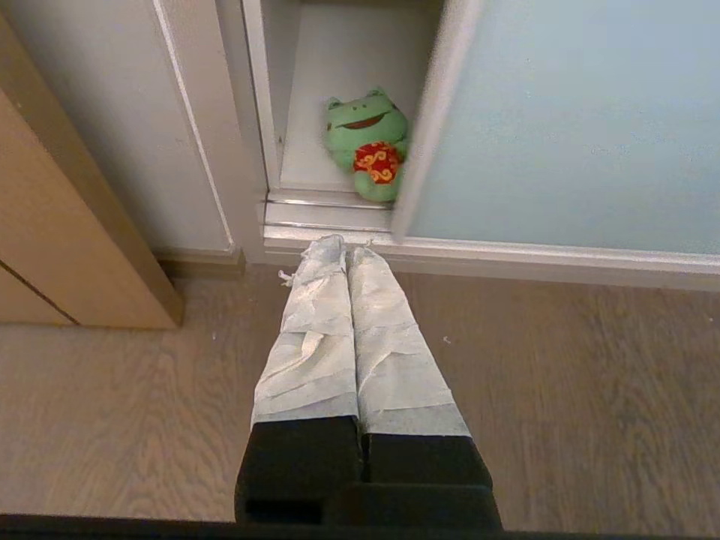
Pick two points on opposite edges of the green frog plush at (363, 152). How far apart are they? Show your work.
Physical size ~ 17.0 cm
Edge pixels: (360, 196), (369, 91)
Apparent size = sqrt((369 - 360)**2 + (196 - 91)**2) = 105 px
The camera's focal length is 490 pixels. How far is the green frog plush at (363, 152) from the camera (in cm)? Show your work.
Depth = focal length * physical size / apparent size = 490 * 17.0 / 105 = 79.3 cm
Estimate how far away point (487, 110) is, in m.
0.486
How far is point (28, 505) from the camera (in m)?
0.659
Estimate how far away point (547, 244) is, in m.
0.734
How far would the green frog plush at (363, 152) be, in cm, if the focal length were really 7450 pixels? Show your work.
Depth = focal length * physical size / apparent size = 7450 * 17.0 / 105 = 1206.2 cm
